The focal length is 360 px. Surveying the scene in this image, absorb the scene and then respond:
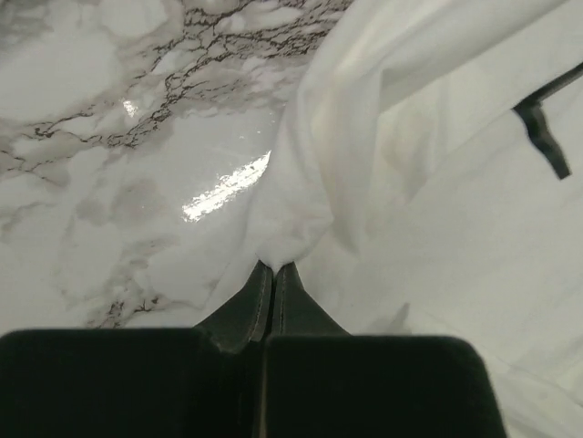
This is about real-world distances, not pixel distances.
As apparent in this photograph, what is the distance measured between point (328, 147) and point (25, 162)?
6.03 inches

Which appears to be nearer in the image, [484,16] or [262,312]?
[262,312]

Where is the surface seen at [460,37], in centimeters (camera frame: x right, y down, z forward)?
(7.7, -8.5, 16.3)

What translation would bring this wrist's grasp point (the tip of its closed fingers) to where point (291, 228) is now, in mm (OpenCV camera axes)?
(5, -16, 16)

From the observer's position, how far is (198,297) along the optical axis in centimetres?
18.4

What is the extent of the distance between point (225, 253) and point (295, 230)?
0.136ft

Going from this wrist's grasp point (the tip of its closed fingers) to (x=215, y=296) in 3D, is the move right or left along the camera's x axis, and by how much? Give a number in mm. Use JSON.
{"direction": "left", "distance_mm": 34}

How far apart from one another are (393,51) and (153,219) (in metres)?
0.14

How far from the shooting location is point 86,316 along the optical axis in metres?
0.19

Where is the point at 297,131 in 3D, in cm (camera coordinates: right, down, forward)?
(0.2, -4.2, 16.6)

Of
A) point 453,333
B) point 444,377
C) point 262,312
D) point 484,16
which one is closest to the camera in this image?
point 444,377

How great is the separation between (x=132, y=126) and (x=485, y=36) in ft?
0.57

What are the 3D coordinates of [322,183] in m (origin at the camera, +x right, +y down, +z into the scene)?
(0.014, -0.019, 0.172)

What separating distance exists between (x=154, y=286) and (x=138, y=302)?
0.01 m

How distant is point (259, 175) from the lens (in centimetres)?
17.8

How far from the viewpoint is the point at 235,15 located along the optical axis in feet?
0.56

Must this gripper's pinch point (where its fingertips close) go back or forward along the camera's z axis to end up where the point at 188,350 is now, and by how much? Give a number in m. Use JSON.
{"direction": "back", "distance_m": 0.113}

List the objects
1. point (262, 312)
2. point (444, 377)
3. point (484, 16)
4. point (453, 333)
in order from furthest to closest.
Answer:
point (453, 333) > point (484, 16) > point (262, 312) > point (444, 377)

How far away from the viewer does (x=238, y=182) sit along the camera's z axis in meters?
0.18

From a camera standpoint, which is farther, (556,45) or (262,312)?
(556,45)

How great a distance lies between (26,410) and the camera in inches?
1.16

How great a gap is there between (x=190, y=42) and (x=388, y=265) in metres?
0.15

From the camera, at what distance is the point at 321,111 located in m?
0.17

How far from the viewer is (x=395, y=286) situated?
0.596ft

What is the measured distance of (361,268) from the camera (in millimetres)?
181

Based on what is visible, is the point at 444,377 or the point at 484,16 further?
the point at 484,16

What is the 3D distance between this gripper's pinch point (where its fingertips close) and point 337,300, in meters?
0.05
